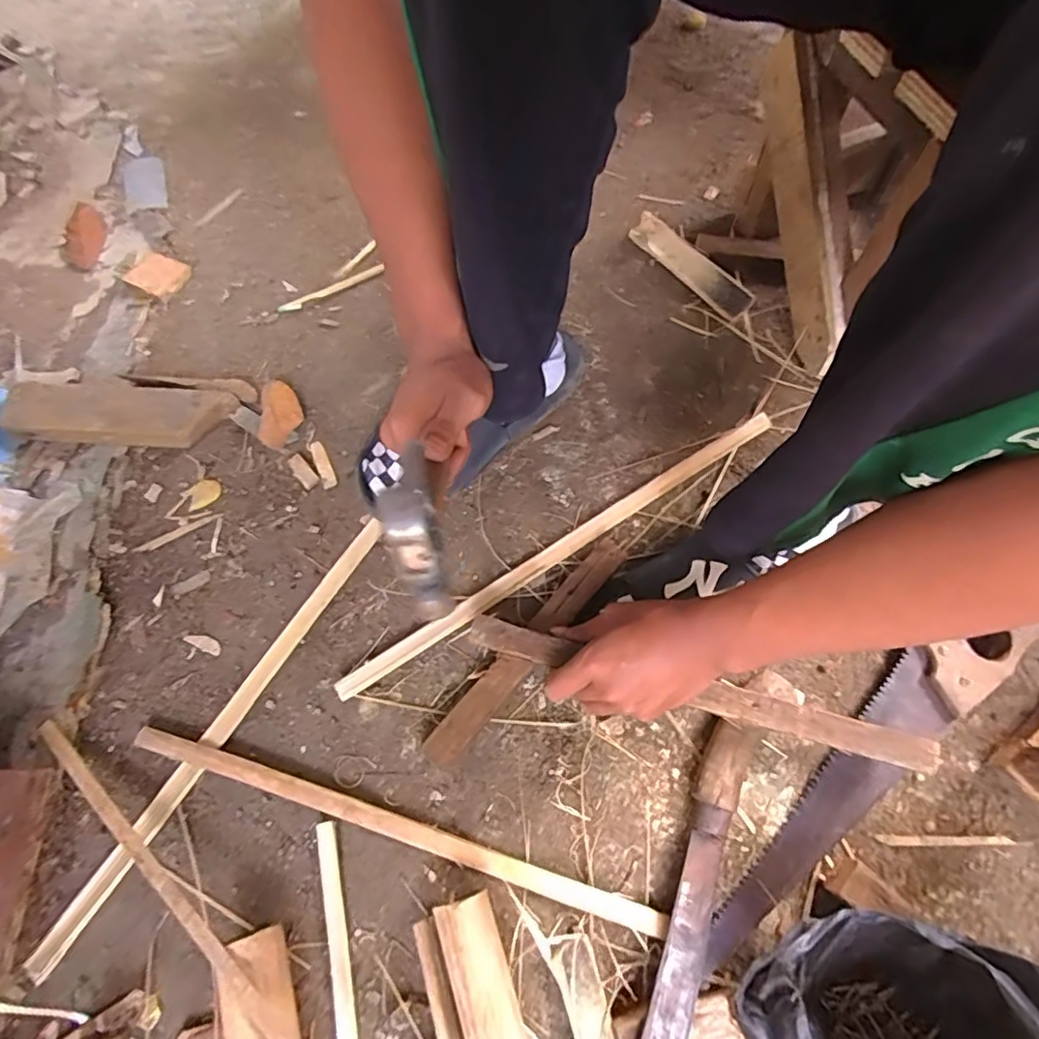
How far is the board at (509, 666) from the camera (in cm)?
50.4
